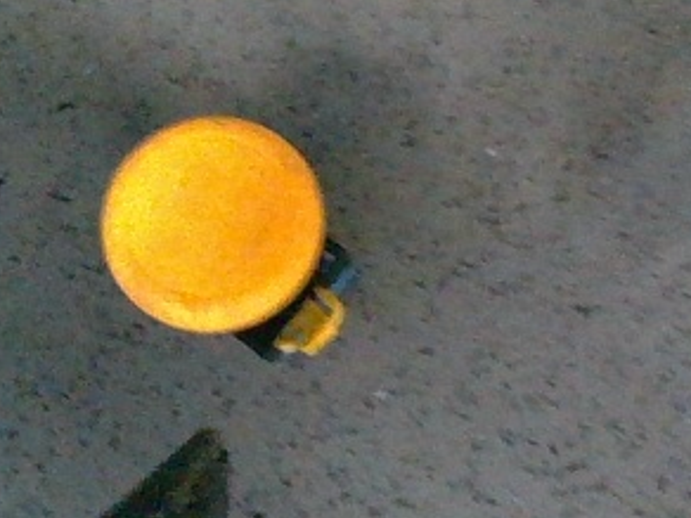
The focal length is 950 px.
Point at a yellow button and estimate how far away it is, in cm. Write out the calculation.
Location: (214, 216)
Edge pixels: (102, 225), (325, 225)
Apparent size = 325 − 102 = 223 px
Real size ≈ 3.8 cm
Distance from the camera = focal length × real size / apparent size = 950 × 3.8 / 223 = 16.2 cm
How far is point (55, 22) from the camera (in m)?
0.247
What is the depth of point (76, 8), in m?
0.248
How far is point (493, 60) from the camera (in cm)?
24.7
